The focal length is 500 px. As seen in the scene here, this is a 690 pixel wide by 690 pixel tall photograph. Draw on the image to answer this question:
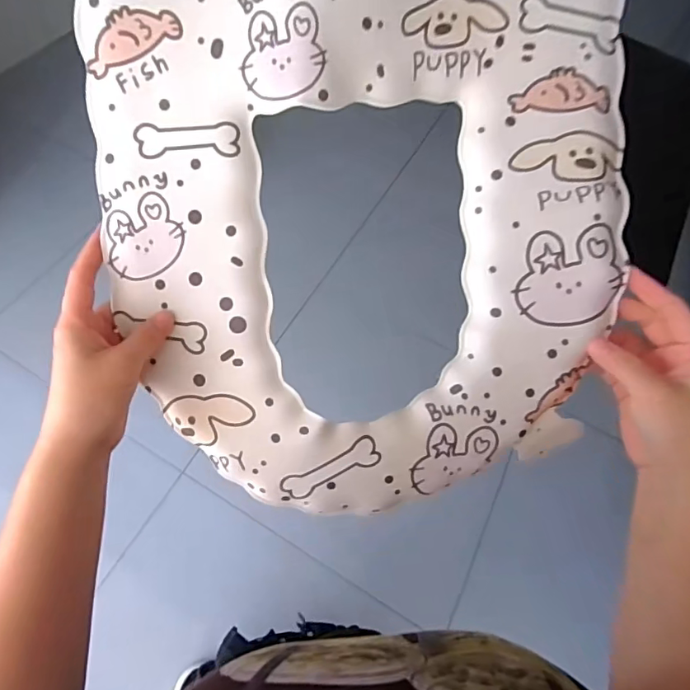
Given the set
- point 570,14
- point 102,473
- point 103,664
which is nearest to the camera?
point 102,473

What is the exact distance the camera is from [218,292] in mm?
371

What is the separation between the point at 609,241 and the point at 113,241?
366 millimetres

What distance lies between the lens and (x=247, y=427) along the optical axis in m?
0.393

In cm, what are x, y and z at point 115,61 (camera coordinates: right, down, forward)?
(-15.9, -19.6, 32.8)

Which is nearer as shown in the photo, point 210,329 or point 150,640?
point 210,329

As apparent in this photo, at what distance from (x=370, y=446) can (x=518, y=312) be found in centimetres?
15.4

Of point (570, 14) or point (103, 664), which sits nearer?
point (570, 14)

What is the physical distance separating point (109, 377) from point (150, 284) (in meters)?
0.079

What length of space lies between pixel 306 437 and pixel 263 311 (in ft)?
0.334

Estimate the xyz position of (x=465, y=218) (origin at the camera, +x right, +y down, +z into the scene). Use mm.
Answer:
(93, -100, 405)

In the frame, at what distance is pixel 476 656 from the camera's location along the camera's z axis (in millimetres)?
254

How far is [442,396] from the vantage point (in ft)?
1.358

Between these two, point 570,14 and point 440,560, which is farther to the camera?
point 440,560

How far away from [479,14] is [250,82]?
0.175 meters

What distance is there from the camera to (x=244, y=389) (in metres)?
0.384

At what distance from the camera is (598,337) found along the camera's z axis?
1.354 feet

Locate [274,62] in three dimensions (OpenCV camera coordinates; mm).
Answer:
(-48, -193, 334)

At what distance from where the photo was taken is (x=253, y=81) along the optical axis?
0.338m

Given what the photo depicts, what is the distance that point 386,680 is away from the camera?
0.765ft

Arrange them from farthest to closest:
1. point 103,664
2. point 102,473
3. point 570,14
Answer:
1. point 103,664
2. point 570,14
3. point 102,473

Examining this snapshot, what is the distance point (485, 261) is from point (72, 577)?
1.197ft

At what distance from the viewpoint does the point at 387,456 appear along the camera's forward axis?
41.3 centimetres
